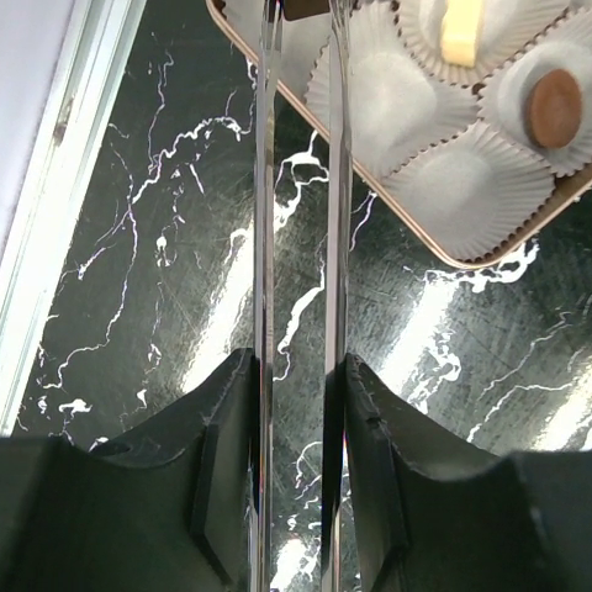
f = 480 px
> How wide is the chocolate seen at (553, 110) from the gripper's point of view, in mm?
About 28 mm across.
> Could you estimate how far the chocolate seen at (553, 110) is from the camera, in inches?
Approximately 9.2 in.
